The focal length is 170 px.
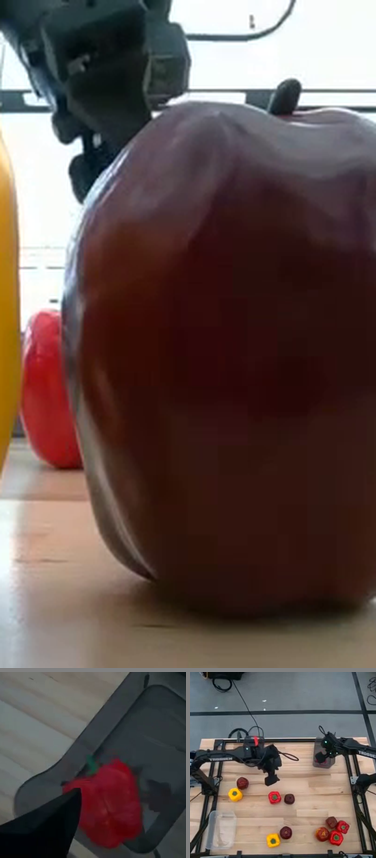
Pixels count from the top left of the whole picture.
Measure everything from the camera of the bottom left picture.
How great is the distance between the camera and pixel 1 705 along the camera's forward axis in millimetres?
224

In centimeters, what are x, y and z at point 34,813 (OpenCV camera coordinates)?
(-2.4, 2.0, 7.4)

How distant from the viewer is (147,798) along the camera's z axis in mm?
181

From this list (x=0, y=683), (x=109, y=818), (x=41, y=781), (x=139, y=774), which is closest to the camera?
(x=109, y=818)

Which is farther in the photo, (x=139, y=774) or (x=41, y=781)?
(x=41, y=781)

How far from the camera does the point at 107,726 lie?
0.648 feet

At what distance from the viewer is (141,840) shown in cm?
17.9

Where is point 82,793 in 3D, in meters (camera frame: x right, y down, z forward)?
(-0.007, 0.022, 0.131)

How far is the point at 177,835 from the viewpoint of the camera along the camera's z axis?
172mm

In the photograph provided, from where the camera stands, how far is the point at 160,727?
18.5 centimetres

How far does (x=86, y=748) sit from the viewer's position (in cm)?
20.0

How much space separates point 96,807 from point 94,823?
0.01m

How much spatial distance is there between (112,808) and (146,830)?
0.08m

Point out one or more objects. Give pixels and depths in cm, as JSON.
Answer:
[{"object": "grey bin", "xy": [181, 739], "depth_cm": 18.0}, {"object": "red pepper", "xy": [106, 803], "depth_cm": 12.8}]

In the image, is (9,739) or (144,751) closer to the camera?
(144,751)

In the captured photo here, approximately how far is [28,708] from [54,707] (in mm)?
31

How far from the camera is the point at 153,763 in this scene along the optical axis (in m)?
0.18

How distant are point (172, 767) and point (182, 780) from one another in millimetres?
18
